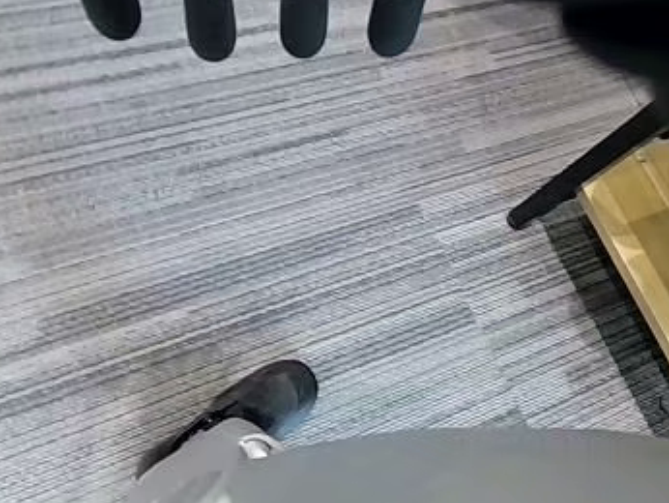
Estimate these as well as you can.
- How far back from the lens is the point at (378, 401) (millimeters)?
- 621 millimeters
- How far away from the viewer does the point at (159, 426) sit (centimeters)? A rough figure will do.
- 55 centimeters
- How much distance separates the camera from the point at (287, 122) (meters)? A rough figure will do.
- 0.70 meters
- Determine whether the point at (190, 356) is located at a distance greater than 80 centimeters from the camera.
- no
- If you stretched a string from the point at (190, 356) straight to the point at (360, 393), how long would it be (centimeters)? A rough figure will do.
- 18 centimeters
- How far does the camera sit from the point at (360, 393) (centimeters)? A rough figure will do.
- 62 centimeters
